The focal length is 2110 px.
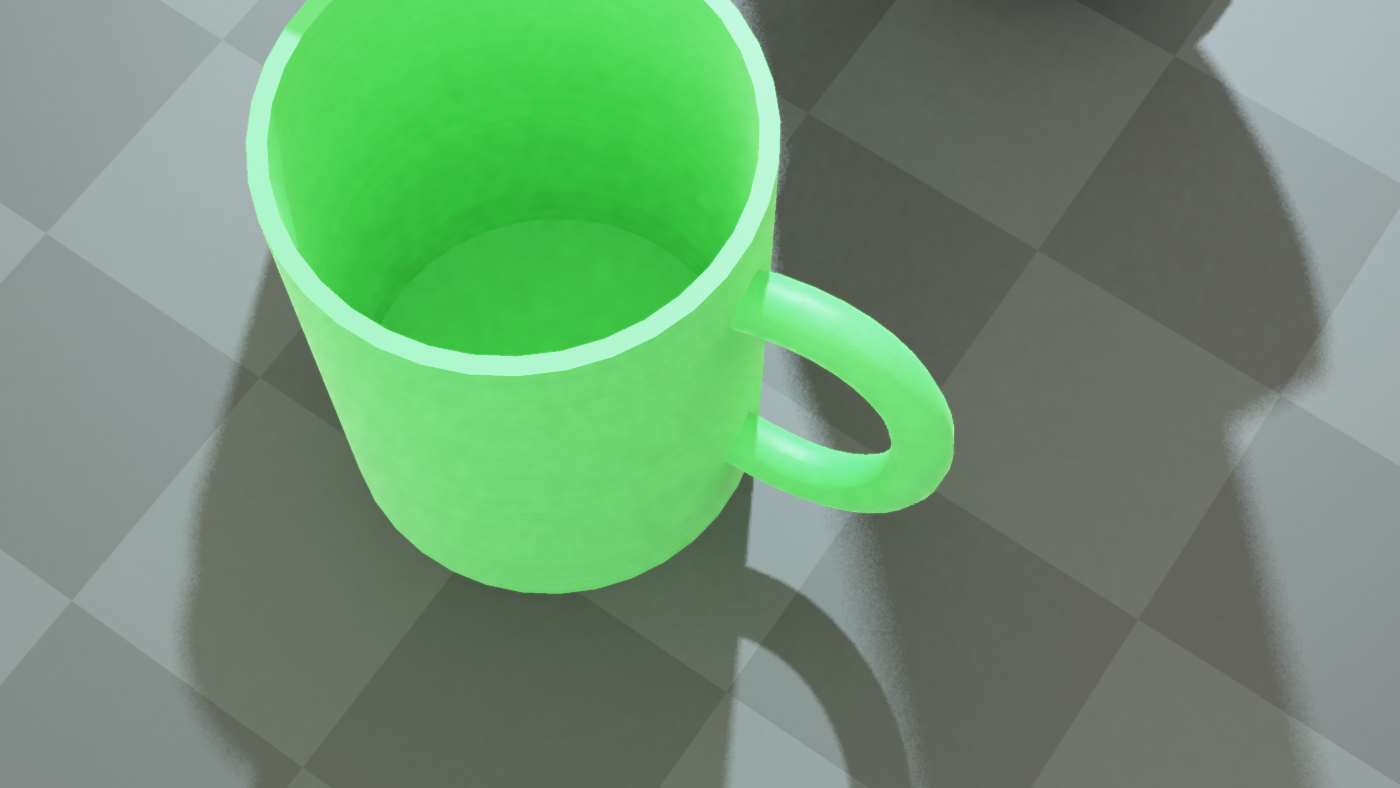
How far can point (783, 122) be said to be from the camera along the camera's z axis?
1.390 feet

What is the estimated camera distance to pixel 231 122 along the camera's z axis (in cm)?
42.3

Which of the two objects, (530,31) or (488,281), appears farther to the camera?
(488,281)

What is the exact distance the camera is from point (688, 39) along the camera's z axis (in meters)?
0.332

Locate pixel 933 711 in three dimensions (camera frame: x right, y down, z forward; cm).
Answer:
(4.2, 5.7, 37.7)

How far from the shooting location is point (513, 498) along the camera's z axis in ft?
1.112

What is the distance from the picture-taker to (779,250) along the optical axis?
1.353 ft

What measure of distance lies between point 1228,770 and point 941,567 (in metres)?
0.062

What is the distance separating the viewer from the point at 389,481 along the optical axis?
14.11 inches

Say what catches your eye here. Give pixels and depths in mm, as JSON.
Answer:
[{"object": "mug", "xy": [555, 244], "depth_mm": 408}]

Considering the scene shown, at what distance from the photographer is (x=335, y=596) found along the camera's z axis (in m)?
0.385

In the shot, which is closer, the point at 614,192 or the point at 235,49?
the point at 614,192

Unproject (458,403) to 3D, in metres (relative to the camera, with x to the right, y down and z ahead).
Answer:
(-0.035, 0.001, 0.304)

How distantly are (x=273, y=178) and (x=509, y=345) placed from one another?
0.318ft

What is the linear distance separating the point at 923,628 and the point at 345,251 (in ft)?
0.404

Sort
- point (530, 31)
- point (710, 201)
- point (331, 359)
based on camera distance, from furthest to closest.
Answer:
1. point (710, 201)
2. point (530, 31)
3. point (331, 359)

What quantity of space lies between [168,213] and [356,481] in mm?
69

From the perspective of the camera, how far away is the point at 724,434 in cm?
35.7
